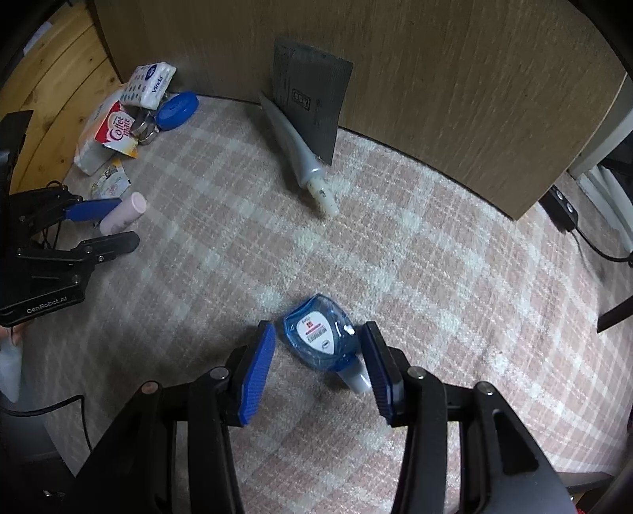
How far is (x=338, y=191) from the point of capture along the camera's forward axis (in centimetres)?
18.0

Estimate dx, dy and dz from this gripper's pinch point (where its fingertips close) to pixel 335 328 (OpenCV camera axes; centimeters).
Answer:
(0.9, 0.0, 0.6)

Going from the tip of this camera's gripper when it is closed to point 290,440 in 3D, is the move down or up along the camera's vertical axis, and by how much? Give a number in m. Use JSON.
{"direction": "down", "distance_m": 0.095}

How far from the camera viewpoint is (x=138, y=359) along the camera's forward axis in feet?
0.564

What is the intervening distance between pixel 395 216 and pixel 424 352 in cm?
10.0

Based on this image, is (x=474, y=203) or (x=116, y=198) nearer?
(x=474, y=203)

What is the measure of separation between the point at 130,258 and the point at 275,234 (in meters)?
0.161

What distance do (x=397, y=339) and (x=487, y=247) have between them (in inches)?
3.97

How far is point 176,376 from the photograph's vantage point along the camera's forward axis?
165 mm

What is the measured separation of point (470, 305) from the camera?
0.152 metres

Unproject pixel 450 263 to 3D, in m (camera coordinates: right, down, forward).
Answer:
(0.096, -0.001, 0.159)

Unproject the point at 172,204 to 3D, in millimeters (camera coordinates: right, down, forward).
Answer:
(-139, -57, 199)

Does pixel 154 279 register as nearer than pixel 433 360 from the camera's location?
No

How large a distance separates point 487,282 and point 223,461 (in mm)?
191

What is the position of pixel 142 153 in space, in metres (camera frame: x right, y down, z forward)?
(-0.220, -0.139, 0.223)

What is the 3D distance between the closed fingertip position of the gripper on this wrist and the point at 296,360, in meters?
0.043

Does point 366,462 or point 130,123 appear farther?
point 130,123

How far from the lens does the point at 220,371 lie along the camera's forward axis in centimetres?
7.8

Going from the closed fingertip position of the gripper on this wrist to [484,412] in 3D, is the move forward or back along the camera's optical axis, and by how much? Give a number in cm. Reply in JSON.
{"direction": "back", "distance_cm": 7.5}

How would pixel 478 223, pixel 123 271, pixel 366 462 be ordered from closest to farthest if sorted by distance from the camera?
pixel 366 462, pixel 478 223, pixel 123 271

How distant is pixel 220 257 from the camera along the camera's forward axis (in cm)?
18.3

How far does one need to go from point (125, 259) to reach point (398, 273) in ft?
0.846

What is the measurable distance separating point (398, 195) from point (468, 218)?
60 mm

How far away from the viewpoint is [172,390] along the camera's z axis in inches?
2.76

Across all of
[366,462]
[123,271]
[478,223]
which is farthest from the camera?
[123,271]

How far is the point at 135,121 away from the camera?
18.8 centimetres

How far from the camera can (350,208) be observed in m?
0.177
